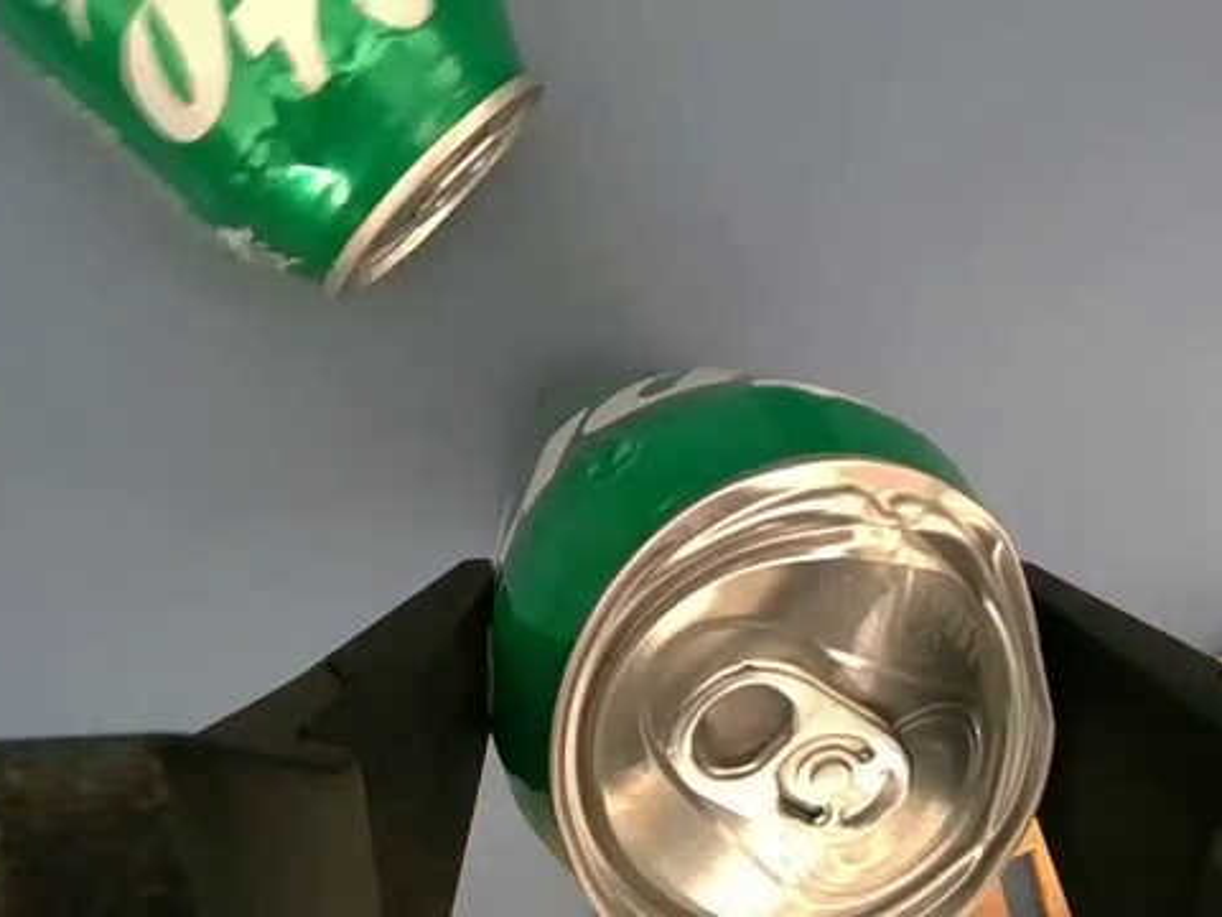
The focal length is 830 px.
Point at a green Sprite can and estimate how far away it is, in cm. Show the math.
Position in the image: (772, 714)
Edges: (492, 643), (1037, 643)
Size in the image = 1037 - 492 = 545 px
Physical size ≈ 5.5 cm
Depth = focal length · physical size / size in the image = 830 · 5.5 / 545 = 8.4 cm
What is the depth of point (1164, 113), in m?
0.208
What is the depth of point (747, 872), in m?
0.081
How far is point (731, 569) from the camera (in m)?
0.076
